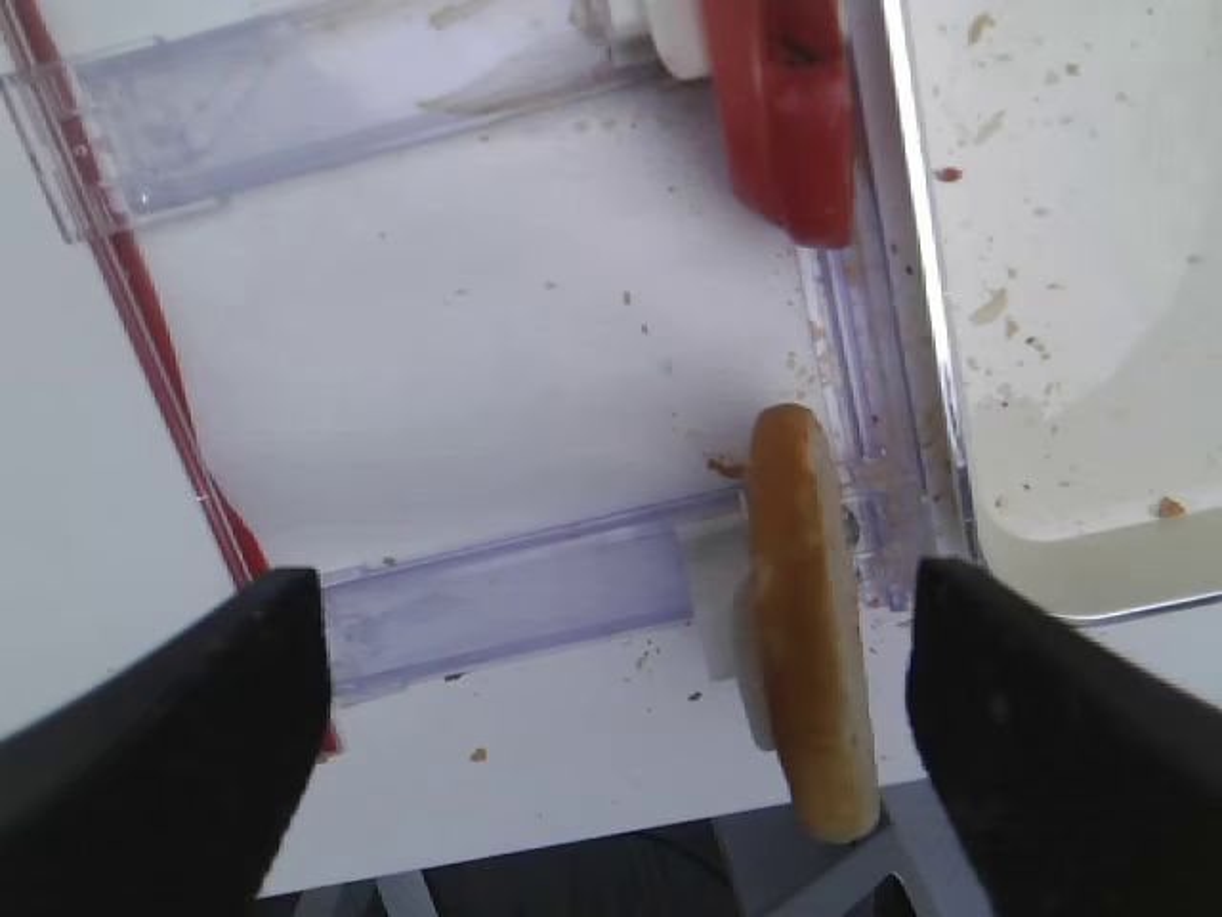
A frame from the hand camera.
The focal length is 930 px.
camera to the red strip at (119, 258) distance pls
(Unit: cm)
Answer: 22.9
